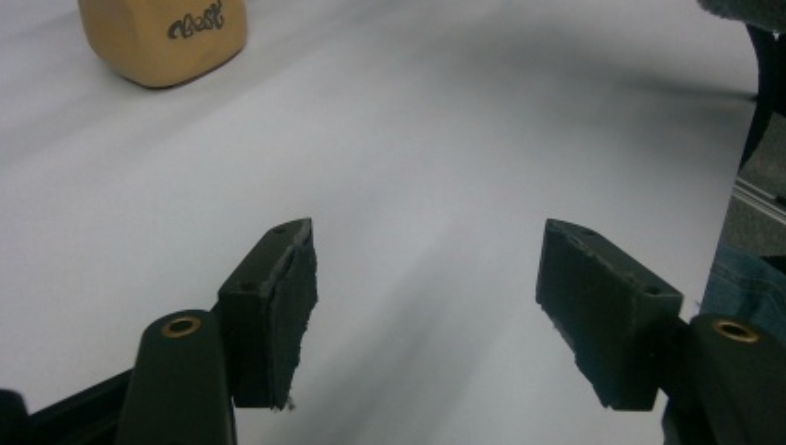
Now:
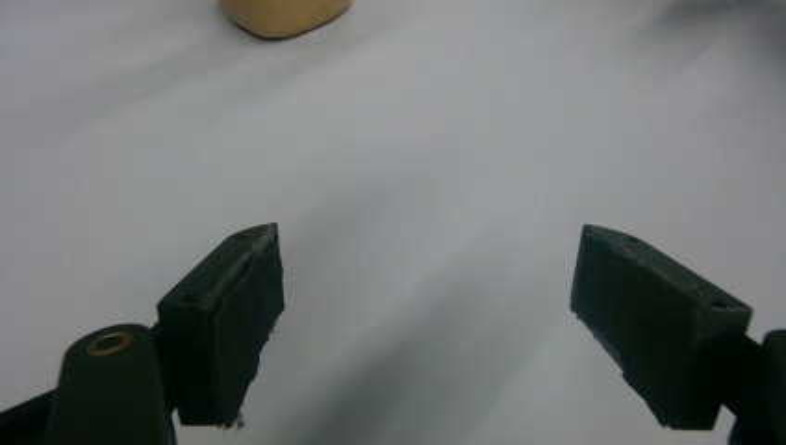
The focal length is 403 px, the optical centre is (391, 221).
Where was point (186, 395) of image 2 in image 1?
on the gripper
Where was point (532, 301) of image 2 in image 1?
[431, 332]
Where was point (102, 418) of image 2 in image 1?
on the gripper
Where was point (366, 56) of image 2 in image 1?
[262, 97]
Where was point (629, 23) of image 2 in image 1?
[522, 42]
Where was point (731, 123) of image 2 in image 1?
[617, 132]
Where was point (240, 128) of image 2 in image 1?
[126, 186]
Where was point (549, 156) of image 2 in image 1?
[447, 182]
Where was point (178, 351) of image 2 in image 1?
on the gripper
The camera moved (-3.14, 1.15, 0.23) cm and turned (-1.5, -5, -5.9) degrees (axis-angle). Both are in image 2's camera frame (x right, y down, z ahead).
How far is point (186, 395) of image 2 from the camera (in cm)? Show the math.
Match in image 1: it moves with the camera, so can't triangulate
Depth by eye: about 6.7 cm
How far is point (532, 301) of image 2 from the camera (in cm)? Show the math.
Match in image 1: (431, 332)
Lens distortion: small
Corrected for the turn = (431, 332) rotated by (1.5, 5, 5.9) degrees = (455, 327)
Disparity in x = 455 - 532 = -77 px
Pixels from centre = 455 - 391 = 64 px
Depth = (focal length * move right - pixels from centre * move ahead) / disparity = (403 * (-3.14) - 64 * 0.23) / (-77) = (-1265.42 - 14.72) / (-77) = -1280.14 / (-77) = 16.6 cm
